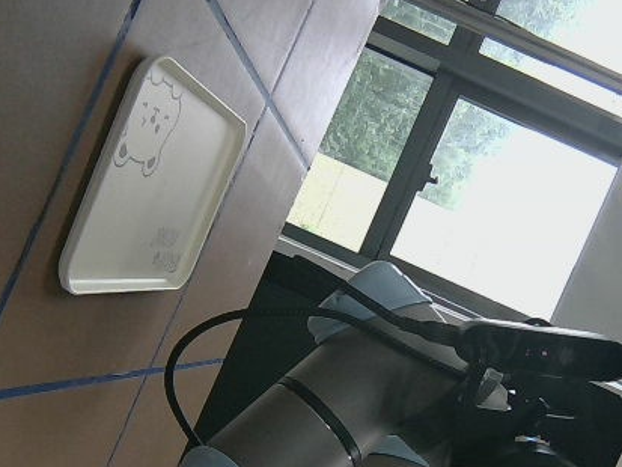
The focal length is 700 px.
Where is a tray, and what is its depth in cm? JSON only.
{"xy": [172, 152], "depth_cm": 70.2}
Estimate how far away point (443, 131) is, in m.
2.698
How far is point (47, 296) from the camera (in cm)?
59.0
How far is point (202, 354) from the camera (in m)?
1.150
